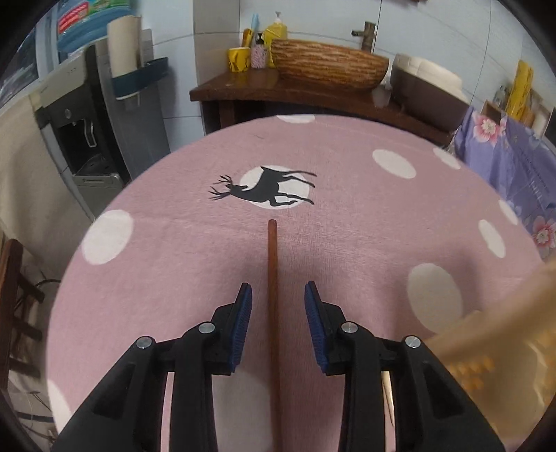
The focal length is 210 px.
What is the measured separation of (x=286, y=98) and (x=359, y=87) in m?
0.222

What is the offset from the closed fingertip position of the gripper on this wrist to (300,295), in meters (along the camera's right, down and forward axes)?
(0.015, 0.009, 0.016)

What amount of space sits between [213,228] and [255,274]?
0.057 metres

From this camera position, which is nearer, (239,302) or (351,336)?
(351,336)

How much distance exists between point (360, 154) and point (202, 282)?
0.830 feet

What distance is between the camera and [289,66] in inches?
18.33

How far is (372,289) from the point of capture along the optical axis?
0.492 ft

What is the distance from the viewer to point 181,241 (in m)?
0.168

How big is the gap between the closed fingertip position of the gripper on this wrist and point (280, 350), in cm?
4.1

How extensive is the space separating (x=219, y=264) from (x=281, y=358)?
3.25 inches

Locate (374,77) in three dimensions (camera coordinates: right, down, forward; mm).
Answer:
(274, -448, 445)

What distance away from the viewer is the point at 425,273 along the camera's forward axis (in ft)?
0.520

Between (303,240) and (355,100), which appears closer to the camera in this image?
(303,240)

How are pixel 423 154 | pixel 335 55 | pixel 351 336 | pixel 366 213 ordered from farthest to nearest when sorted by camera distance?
pixel 335 55 > pixel 423 154 > pixel 366 213 > pixel 351 336

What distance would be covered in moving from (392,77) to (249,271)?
29.18 inches

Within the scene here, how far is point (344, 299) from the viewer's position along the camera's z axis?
5.70 inches

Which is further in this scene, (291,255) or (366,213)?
(366,213)

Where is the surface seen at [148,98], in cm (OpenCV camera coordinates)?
(-42.2, -43.4, 49.0)

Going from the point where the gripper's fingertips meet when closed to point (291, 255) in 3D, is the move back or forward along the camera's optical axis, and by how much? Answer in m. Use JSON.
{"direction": "forward", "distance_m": 0.035}

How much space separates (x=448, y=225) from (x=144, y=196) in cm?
35.5

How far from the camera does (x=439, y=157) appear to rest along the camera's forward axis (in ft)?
1.003

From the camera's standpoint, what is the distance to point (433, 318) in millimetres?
132

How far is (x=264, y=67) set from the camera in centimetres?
65.3

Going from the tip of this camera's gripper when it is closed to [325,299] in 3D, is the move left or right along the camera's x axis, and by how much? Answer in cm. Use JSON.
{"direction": "right", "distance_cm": 3.3}

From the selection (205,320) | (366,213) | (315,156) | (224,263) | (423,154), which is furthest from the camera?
(423,154)

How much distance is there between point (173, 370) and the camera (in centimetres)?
6.4

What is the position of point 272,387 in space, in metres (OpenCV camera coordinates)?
(-0.004, 0.095, 0.107)
